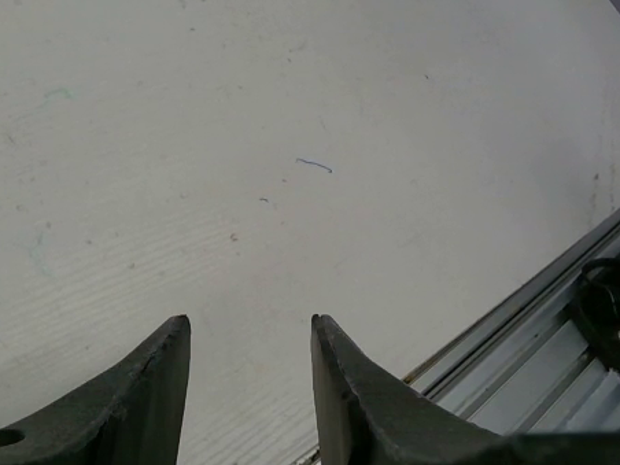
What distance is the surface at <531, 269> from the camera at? 379 mm
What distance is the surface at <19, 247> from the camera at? 244 mm
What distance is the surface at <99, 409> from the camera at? 81 mm
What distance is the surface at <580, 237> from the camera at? 413 mm
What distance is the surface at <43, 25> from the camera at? 290 mm
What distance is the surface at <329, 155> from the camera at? 340 mm
